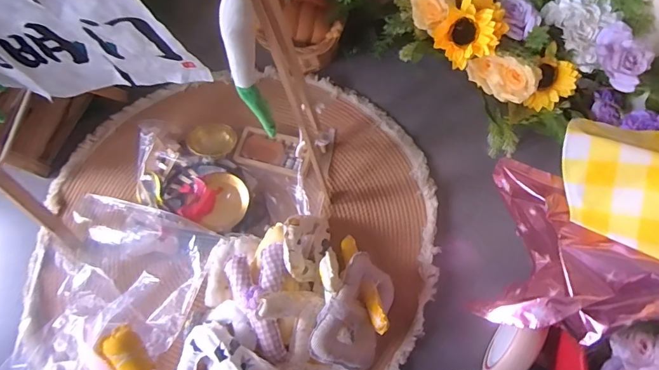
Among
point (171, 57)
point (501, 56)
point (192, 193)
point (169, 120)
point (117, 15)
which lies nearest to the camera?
point (117, 15)

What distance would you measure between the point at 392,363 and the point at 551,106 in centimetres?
52.2

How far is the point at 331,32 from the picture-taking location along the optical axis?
907 mm

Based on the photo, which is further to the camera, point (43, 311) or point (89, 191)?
point (89, 191)

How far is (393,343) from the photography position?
2.520 feet

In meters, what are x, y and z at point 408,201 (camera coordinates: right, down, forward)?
(0.164, 0.033, 0.865)

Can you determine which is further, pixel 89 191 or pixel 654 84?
pixel 89 191

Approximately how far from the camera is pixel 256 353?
73.3cm

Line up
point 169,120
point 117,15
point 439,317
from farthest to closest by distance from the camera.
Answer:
point 169,120 → point 439,317 → point 117,15

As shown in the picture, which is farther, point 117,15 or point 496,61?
point 496,61

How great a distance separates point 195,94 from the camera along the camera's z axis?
103.6 cm

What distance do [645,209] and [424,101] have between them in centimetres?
58.8

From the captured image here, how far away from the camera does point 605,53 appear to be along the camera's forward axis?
0.542 metres

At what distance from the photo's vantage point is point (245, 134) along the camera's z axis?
0.957 m

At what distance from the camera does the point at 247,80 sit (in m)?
0.509

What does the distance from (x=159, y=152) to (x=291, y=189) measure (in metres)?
0.282

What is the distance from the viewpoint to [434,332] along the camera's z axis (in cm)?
78.7

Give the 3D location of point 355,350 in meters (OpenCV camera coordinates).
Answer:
(0.045, 0.273, 0.710)

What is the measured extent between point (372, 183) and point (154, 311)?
476mm

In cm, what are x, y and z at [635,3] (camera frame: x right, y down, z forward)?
(44.3, -26.3, 58.0)

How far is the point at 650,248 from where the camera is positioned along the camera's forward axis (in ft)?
1.422

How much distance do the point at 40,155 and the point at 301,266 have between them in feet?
2.208

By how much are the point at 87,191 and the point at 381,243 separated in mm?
640
